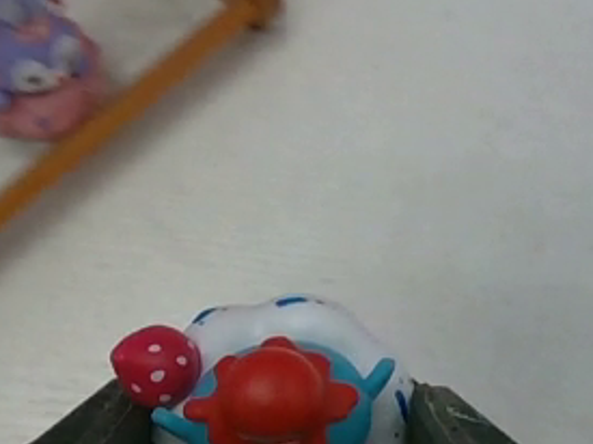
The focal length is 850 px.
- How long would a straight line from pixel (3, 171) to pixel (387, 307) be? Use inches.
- Best guess: 6.7 in.
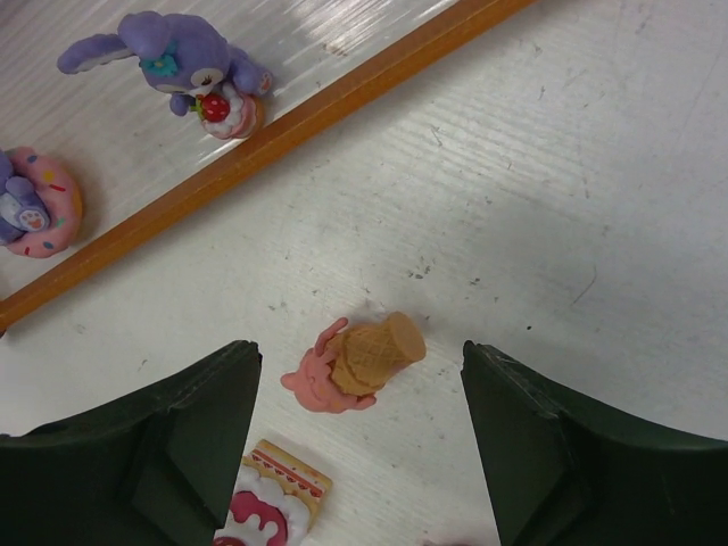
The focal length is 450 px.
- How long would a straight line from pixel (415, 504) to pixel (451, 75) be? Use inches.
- Best guess: 8.3 in.
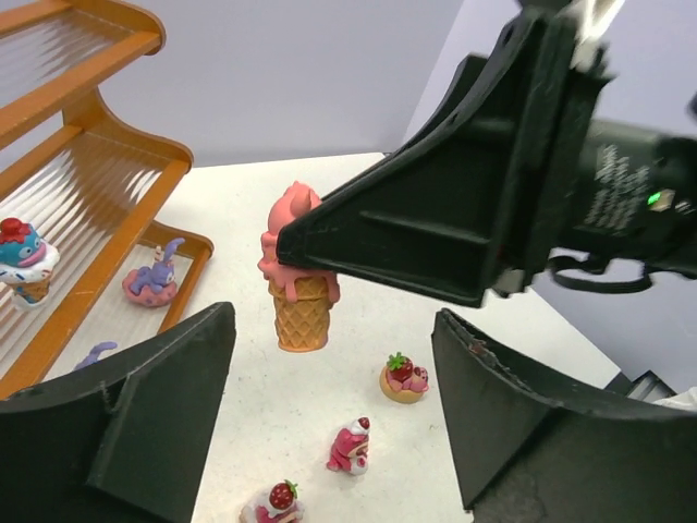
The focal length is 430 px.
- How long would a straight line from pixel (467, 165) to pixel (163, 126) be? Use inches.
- Best guess: 27.8 in.
